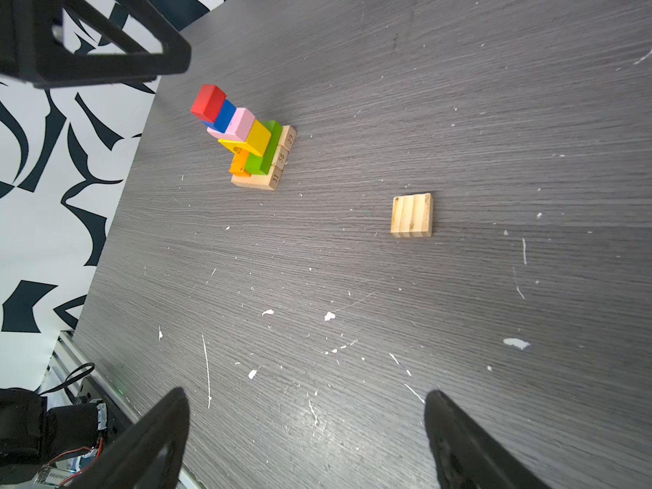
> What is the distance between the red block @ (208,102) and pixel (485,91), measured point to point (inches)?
9.6
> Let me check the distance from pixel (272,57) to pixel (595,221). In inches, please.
16.7
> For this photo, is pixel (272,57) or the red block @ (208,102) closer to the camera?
red block @ (208,102)
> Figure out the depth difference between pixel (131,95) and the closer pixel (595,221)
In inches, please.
18.3
